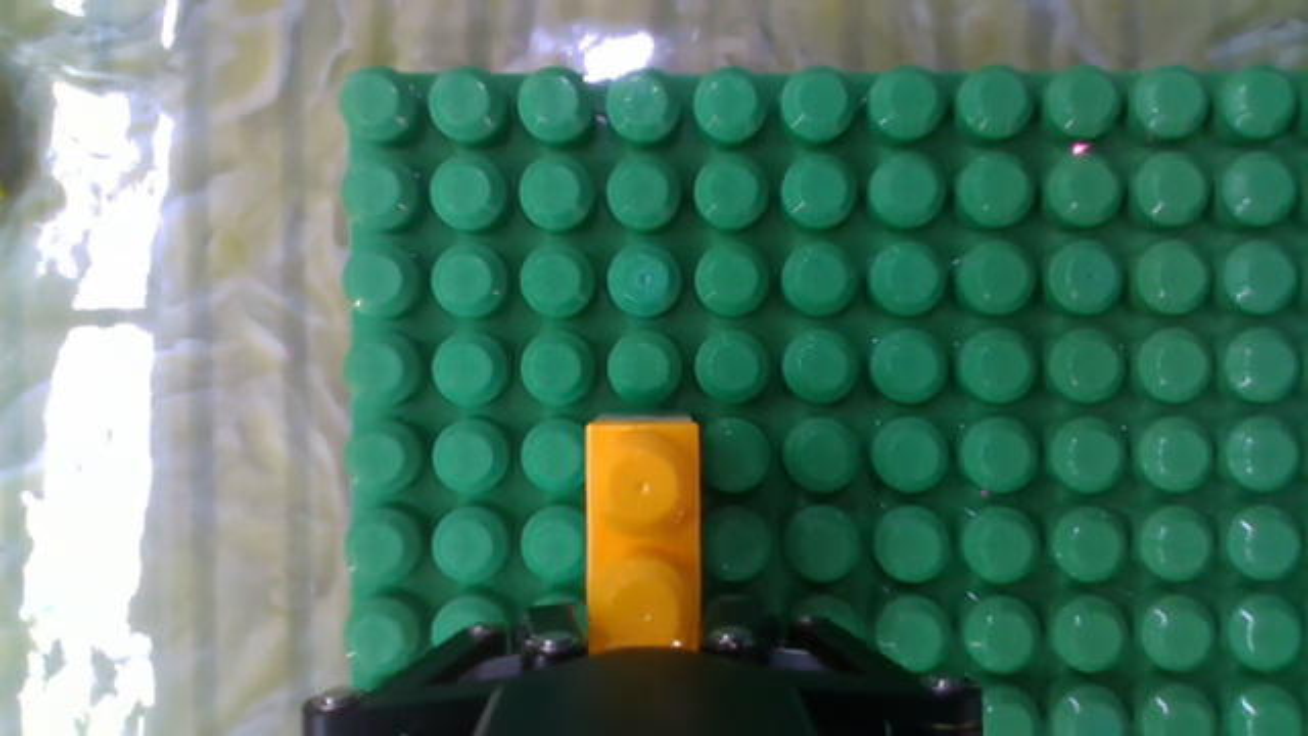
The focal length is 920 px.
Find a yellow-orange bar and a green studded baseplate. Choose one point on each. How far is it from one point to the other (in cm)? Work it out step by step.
Yellow-orange bar: at (642, 450), depth ≈ 23.9 cm
Green studded baseplate: at (943, 274), depth ≈ 33.0 cm
Difference across the image ≈ 11.8 cm
Depth difference = 33.0 - 23.9 = 9.1 cm
Total distance = sqrt(difference across the image^2 + depth difference^2) = sqrt(11.8^2 + 9.1^2) = 14.9 cm
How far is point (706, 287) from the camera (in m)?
0.330
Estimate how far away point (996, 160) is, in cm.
33.0
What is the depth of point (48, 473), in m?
0.389
